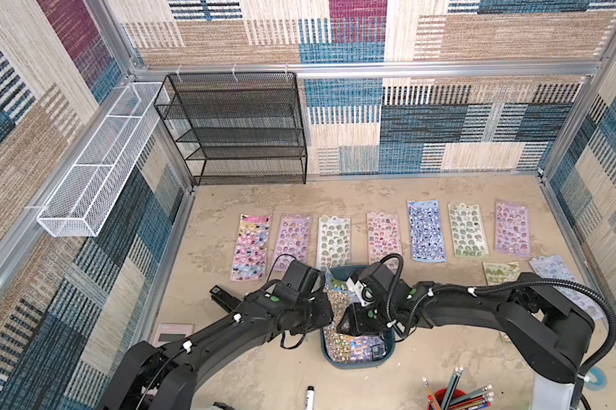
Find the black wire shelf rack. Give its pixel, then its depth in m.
(225, 128), 1.121 m
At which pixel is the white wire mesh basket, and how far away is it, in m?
(86, 196), 0.728 m
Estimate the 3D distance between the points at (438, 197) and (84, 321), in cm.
95.0
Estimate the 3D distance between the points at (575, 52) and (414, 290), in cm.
75.5
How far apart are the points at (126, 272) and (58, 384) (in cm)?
27.9
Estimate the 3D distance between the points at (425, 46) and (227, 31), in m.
0.481
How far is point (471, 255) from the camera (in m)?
1.044
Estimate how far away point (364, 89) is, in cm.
103.0
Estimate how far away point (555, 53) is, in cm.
95.4
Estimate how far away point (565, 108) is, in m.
1.085
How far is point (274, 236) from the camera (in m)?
1.079
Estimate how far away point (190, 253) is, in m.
1.051
